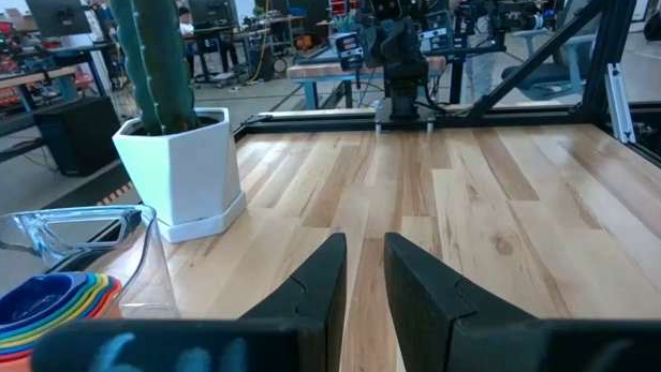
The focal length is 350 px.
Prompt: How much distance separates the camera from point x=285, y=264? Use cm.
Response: 38.5 cm.

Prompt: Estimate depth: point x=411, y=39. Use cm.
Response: 52.4 cm.

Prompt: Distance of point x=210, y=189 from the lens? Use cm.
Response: 42.9 cm.

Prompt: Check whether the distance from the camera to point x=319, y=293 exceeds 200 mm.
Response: No.

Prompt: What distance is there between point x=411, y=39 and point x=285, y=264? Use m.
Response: 0.380 m.

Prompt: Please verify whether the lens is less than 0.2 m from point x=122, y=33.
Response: No.

